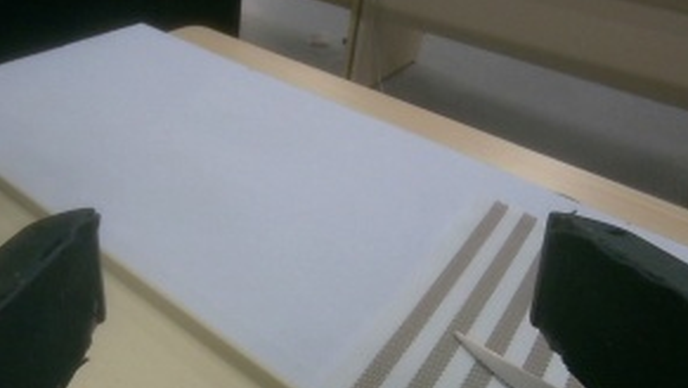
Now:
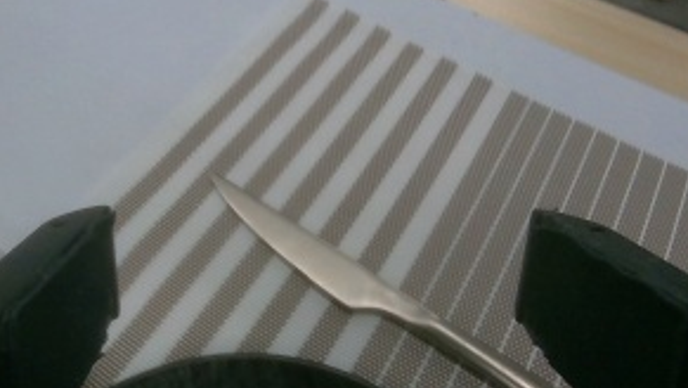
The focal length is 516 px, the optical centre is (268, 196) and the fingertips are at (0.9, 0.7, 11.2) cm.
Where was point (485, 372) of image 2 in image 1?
out of view
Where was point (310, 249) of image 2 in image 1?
out of view
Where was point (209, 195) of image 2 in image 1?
[457, 350]
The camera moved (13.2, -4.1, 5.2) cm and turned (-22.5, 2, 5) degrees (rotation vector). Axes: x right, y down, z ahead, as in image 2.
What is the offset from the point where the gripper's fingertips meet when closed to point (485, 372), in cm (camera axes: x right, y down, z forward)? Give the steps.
Match in image 1: out of view, so can't triangulate
Depth ≈ 22.0 cm
Right of the camera = (x - centre x) * depth / focal length = (485 - 268) * 22.0 / 516 = 9.3 cm
Down from the camera = (y - centre y) * depth / focal length = (372 - 196) * 22.0 / 516 = 7.5 cm
From the fingertips = (right, down, depth) - fingertips = (9.3, 7.5, 22.0) - (0.9, 0.7, 11.2) = (8.4, 6.8, 10.8) cm
Is that point where the fingertips would close? no
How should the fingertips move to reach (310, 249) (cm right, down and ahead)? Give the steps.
Match in image 1: out of view, so can't triangulate
Depth ≈ 24.7 cm
Right of the camera = (x - centre x) * depth / focal length = (310 - 268) * 24.7 / 516 = 2.0 cm
Down from the camera = (y - centre y) * depth / focal length = (249 - 196) * 24.7 / 516 = 2.5 cm
From the fingertips = (right, down, depth) - fingertips = (2.0, 2.5, 24.7) - (0.9, 0.7, 11.2) = (1.1, 1.8, 13.5) cm
Is that point where the fingertips would close? no
